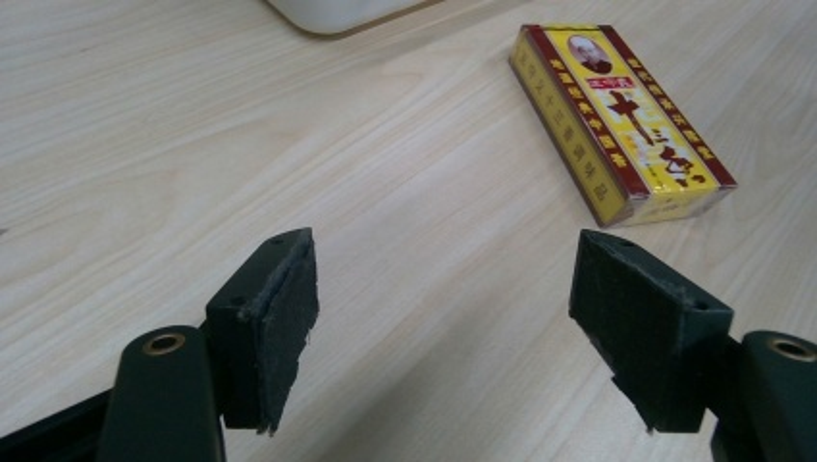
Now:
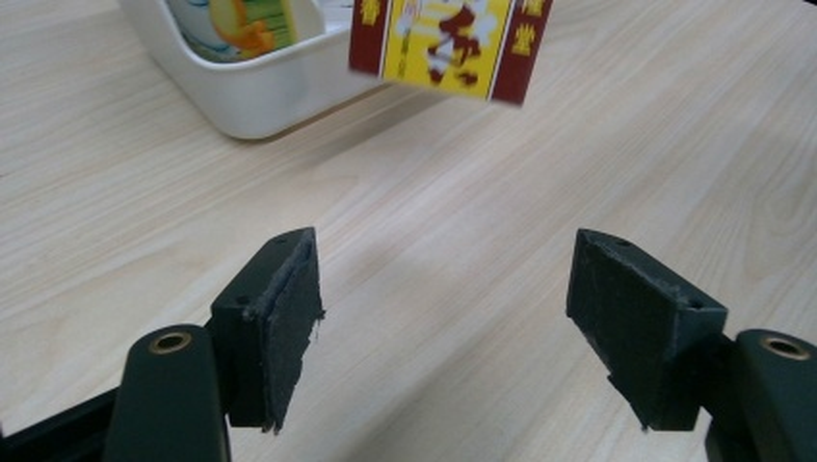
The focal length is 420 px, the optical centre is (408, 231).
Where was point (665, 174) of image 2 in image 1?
[689, 93]
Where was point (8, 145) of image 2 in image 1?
[85, 22]
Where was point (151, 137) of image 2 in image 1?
[223, 26]
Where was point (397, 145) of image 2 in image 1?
[455, 51]
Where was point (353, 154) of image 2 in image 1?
[416, 56]
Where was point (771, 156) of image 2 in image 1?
[777, 86]
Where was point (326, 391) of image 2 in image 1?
[421, 239]
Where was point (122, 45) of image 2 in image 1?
out of view
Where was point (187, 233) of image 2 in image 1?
[275, 110]
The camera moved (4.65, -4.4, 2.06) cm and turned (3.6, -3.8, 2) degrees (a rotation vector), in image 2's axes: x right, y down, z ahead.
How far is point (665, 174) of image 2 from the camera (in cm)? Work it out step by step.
Same point in image 1: (689, 93)
Lens distortion: small
With the camera's turn undone = (689, 93) rotated by (-3.6, 3.8, -2) degrees = (720, 105)
Parallax in y = 105 - 174 = -69 px
Pixels from centre = 105 - 231 = -126 px
Depth = (focal length * move down - pixels from centre * move ahead) / parallax = (420 * (-4.4) - (-126) * 2.06) / (-69) = (-1848 - (-259.56)) / (-69) = -1588.44 / (-69) = 23.0 cm
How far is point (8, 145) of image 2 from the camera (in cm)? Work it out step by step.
Same point in image 1: (85, 22)
Lens distortion: small
With the camera's turn undone = (85, 22) rotated by (-3.6, 3.8, -2) degrees = (129, 73)
Parallax in x = 129 - 8 = 121 px
Pixels from centre = 129 - 408 = -279 px
Depth = (focal length * move right - pixels from centre * move ahead) / parallax = (420 * 4.65 - (-279) * 2.06) / 121 = (1953 - (-574.74)) / 121 = 2527.74 / 121 = 20.9 cm
